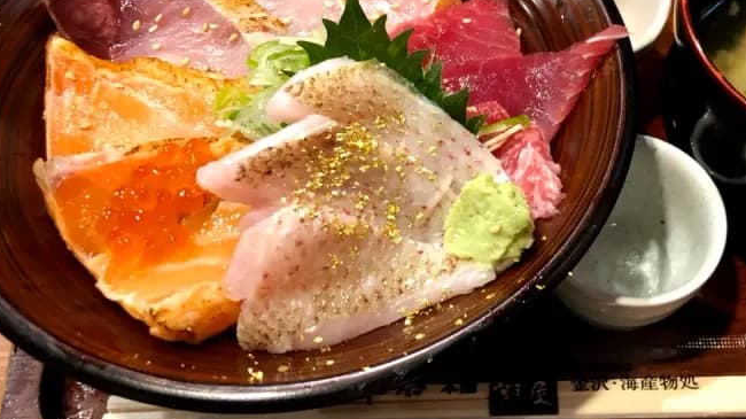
Prompt: Tell me: the salmon sashimi slice @ (149, 232) or the small white dish @ (650, 242), which is nearer the camera?
Response: the salmon sashimi slice

Prompt: What gripper opening do I need for the salmon sashimi slice @ (149, 232)? Roughly is fine.
Response: 5 centimetres

Prompt: How much distance separates the camera from the white fish slice with gold flakes @ (351, 208)? Roughly is fine.
Response: 31 centimetres

